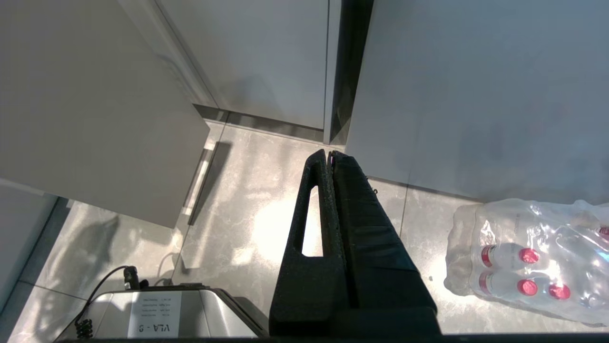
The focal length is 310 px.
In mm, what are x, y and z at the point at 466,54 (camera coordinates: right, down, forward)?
(183, -136, 350)

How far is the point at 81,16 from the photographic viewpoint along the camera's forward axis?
39.4cm

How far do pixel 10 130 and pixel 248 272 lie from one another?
22.59 inches

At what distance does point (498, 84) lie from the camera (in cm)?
38.0

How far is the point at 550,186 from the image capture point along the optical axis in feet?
1.941

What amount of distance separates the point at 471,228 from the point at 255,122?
2.137 ft

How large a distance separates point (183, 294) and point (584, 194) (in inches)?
31.42

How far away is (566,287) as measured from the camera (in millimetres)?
591

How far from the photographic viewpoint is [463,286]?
2.440ft

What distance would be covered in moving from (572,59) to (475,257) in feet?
1.810

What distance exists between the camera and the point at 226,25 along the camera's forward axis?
0.522 meters

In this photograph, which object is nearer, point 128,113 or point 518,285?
point 128,113

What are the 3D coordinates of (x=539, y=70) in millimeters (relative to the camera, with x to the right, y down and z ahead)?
(263, -115, 343)

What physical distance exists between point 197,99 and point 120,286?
20.71 inches

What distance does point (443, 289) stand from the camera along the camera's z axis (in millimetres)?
755

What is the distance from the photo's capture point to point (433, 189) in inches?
31.94

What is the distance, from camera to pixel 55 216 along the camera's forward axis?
831 millimetres

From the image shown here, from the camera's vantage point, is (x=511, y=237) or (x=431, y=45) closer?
(x=431, y=45)

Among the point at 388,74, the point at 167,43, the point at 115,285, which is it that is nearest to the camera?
the point at 388,74

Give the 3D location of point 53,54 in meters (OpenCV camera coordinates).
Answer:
(-0.311, -0.145, 0.371)

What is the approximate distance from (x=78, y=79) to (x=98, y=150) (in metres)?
0.112

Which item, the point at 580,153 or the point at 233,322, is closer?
the point at 580,153

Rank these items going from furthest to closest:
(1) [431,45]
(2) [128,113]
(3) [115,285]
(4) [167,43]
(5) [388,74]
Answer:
(3) [115,285]
(4) [167,43]
(2) [128,113]
(5) [388,74]
(1) [431,45]
